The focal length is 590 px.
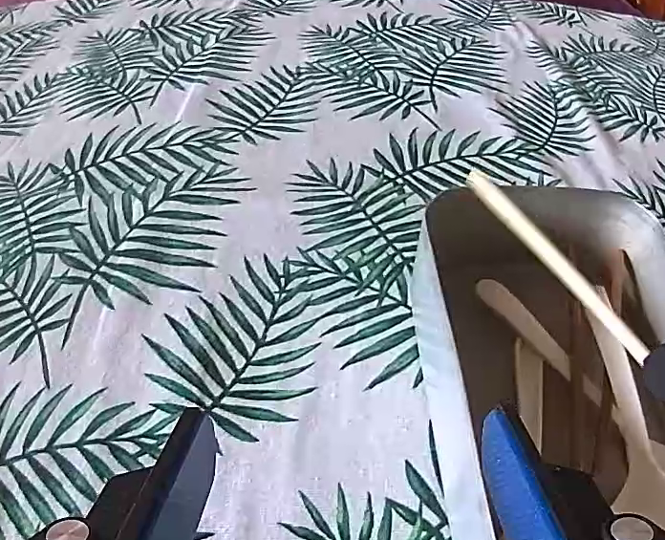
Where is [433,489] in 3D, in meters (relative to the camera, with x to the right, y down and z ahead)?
(0.040, 0.087, 0.219)

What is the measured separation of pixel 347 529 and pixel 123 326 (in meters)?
0.14

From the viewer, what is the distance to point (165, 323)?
0.884ft

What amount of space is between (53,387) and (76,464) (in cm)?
4.2

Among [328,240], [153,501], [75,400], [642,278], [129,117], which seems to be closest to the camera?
[153,501]

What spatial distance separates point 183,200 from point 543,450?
0.23 m

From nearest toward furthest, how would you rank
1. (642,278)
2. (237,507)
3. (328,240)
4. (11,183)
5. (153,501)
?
(153,501), (237,507), (642,278), (328,240), (11,183)

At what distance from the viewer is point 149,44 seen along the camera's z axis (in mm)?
469

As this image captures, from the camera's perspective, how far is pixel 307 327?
0.892 ft

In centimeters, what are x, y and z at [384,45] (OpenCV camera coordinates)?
(4.4, -19.2, 47.7)

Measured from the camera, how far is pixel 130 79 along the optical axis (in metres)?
0.43

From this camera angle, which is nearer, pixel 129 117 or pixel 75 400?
pixel 75 400

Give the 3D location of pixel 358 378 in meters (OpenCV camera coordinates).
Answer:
(0.011, 0.047, 0.255)

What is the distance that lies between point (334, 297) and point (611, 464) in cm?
15.0

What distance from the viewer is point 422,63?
0.45m

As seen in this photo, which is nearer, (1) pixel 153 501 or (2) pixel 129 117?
(1) pixel 153 501

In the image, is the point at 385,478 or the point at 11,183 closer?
the point at 385,478

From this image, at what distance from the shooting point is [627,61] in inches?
19.71

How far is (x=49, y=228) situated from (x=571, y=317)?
0.939 ft

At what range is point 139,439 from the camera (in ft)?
0.75

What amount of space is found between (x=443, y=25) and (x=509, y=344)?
36.9cm

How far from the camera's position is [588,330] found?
0.26 metres

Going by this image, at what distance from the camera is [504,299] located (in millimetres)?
270
